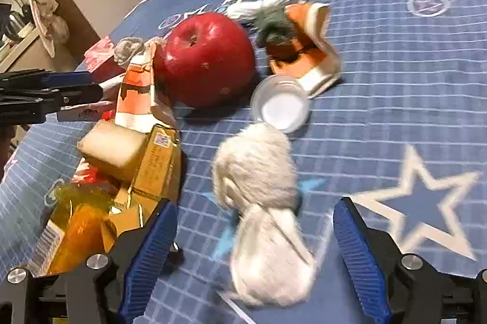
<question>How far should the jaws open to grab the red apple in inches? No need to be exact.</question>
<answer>3 inches or so.</answer>
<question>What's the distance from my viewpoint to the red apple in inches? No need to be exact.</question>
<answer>Roughly 8 inches.</answer>
